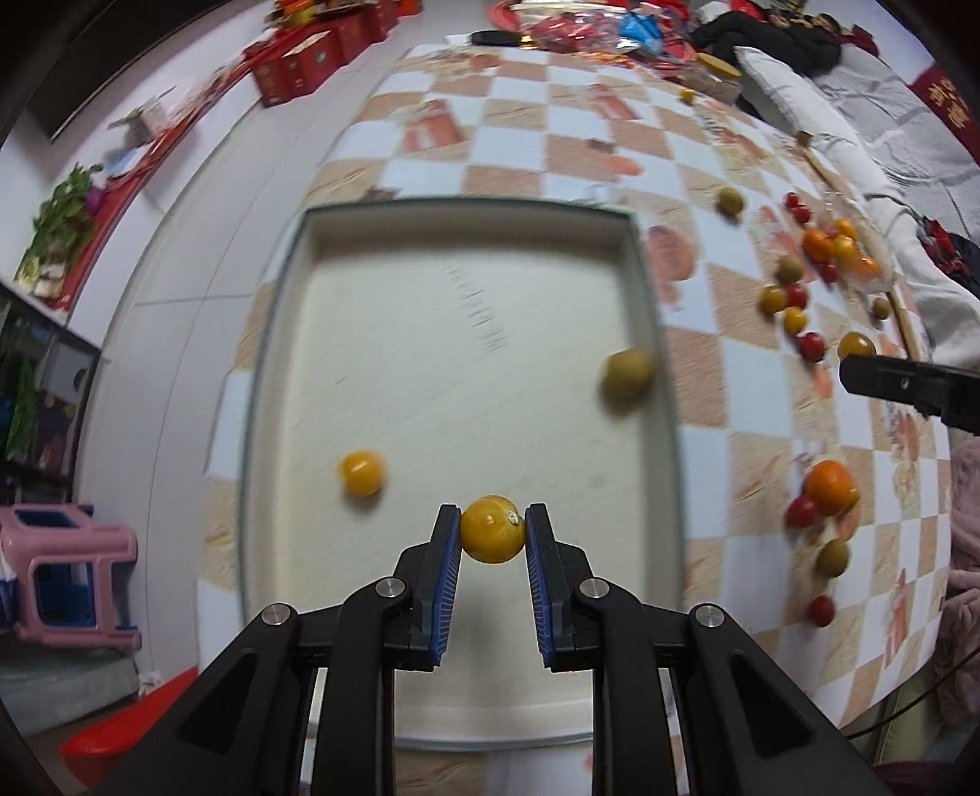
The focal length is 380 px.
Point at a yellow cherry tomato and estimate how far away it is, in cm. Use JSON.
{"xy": [491, 526], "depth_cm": 10.3}
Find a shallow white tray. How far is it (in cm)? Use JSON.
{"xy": [444, 335], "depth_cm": 20.4}
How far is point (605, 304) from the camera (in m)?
0.217
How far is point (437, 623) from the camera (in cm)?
6.5
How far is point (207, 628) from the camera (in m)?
0.153
